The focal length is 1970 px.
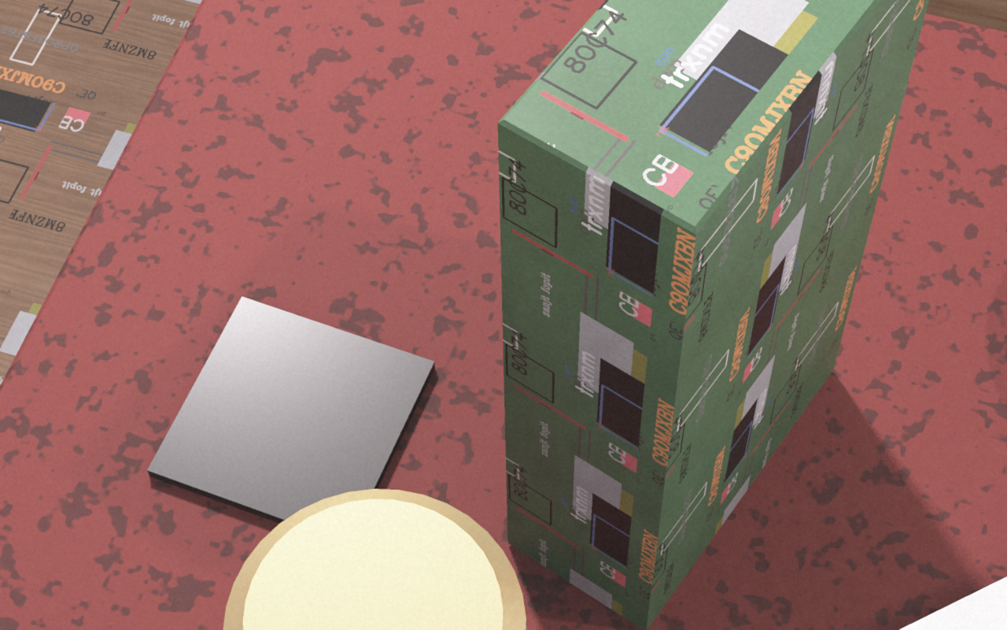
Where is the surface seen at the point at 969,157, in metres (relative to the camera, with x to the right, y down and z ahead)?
(0.131, -0.044, 0.557)

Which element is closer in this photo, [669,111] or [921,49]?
[669,111]

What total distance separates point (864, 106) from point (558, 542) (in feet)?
0.454

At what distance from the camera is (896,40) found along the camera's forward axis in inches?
15.29

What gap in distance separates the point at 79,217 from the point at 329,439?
1103 mm

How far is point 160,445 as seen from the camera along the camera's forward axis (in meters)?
0.507

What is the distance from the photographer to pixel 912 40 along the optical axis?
0.400 metres

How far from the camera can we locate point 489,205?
55.0 cm

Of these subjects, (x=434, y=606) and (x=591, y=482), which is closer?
(x=434, y=606)

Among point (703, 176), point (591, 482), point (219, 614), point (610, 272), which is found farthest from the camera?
point (219, 614)

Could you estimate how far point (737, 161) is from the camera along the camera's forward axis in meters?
0.342

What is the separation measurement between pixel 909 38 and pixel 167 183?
0.237 m

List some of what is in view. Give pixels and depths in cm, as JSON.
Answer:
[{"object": "tile", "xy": [290, 414], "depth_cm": 51.2}]

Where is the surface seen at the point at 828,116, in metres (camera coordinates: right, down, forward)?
(0.061, -0.037, 0.373)

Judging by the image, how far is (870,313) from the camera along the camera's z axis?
530 millimetres

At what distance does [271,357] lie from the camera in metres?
0.521

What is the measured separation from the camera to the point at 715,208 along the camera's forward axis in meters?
0.337

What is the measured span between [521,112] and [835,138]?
0.073 metres
